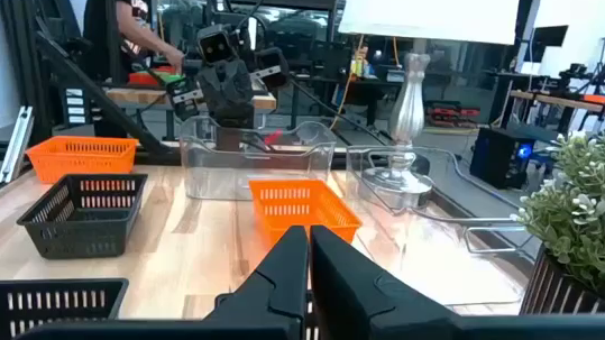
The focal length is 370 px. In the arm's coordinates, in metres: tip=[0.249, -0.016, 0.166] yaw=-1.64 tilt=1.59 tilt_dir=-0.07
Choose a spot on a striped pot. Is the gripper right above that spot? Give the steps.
Striped pot: pixel (556, 295)
Where the gripper would land: below the image
Gap right in the image: about 0.171 m
Gap up in the image: about 0.095 m
Image right, in the arm's axes = (cos(yaw), sin(yaw)) = (cos(-1.64), sin(-1.64)) = (-0.069, -0.998)
Image up, in the arm's axes = (-sin(yaw), cos(yaw)) = (0.998, -0.069)
Move = gap right * image right + gap up * image up = 0.171 * (-0.069, -0.998) + 0.095 * (0.998, -0.069) = (0.083, -0.177) m
New position = tip + move = (0.249, -0.016) + (0.083, -0.177) = (0.332, -0.193) m
Length of the move = sqrt(0.083^2 + (-0.177)^2) = 0.195 m
Lined up (within 0.02 m)? 0.195 >= 0.02, so no
